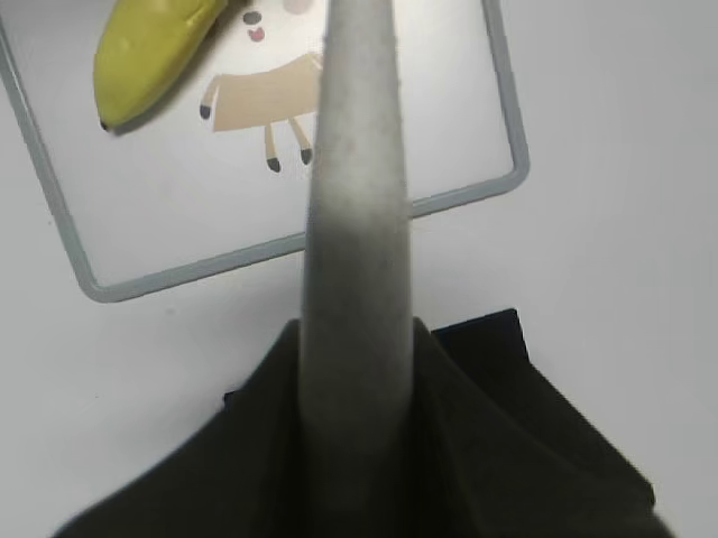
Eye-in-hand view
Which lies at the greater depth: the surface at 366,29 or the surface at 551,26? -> surface at 551,26
